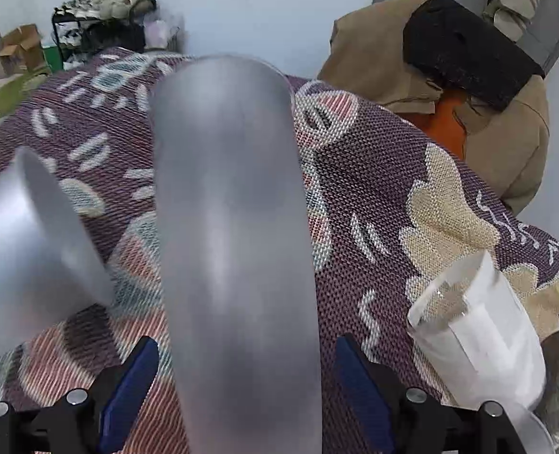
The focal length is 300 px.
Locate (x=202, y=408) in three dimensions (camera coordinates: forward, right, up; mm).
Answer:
(88, -26, -64)

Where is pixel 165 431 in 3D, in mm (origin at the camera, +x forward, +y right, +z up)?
(111, -54, -101)

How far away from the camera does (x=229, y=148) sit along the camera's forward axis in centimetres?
11.1

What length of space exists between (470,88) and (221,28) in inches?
49.86

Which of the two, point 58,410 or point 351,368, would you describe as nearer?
point 58,410

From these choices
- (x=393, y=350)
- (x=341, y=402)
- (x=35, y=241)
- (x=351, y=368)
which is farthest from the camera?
(x=393, y=350)

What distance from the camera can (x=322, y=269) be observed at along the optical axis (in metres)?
0.179

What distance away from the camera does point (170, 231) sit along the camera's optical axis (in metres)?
0.107

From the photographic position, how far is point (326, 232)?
0.193 m

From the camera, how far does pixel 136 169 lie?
0.606ft

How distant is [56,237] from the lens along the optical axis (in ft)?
0.268

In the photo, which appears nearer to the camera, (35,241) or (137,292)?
(35,241)

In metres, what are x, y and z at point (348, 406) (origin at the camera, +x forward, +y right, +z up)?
(0.139, 0.042, -0.099)

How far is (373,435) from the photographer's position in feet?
0.227

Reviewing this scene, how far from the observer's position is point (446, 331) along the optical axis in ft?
0.428

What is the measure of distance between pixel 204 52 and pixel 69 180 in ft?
5.194

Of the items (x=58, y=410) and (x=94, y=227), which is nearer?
(x=58, y=410)

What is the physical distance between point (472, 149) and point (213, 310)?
2.201ft

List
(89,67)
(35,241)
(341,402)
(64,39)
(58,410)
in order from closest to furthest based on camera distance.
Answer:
1. (58,410)
2. (35,241)
3. (341,402)
4. (89,67)
5. (64,39)

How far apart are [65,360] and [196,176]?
0.121 meters

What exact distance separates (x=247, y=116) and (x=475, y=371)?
6.70 inches

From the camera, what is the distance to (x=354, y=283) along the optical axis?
0.591ft

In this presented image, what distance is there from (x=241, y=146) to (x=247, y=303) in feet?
0.197
